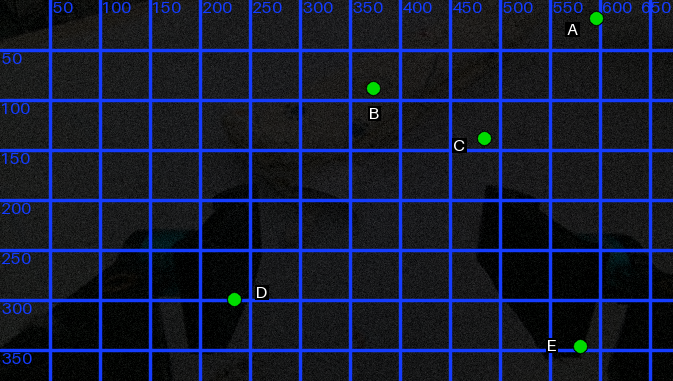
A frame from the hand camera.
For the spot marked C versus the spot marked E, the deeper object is the spot marked C.
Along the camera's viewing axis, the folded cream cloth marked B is 0.232 m out.
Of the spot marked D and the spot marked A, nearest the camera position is the spot marked D.
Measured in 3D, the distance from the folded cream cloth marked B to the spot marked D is 0.186 m.
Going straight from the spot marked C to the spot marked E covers 0.194 m.
